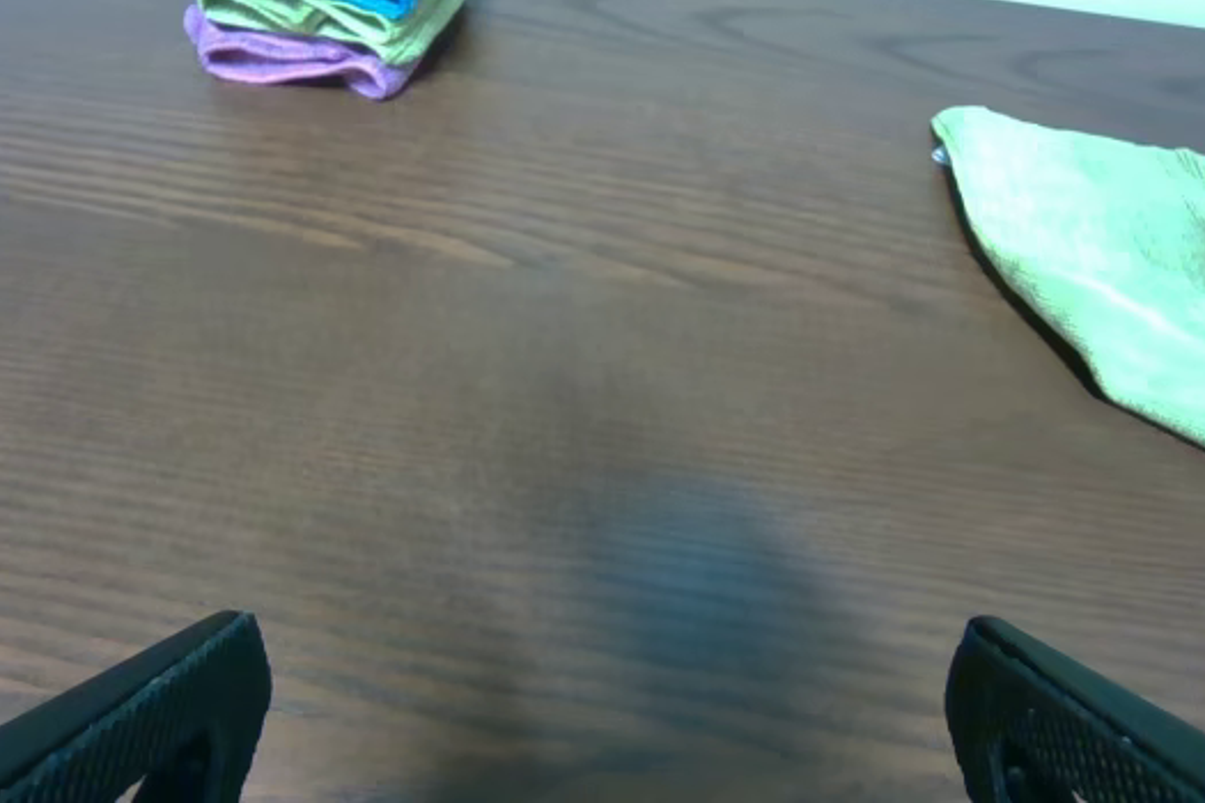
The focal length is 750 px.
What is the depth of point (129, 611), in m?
0.204
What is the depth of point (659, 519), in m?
0.240
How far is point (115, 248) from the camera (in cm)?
28.9
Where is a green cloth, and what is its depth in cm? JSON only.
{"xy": [267, 10], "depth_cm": 34.1}
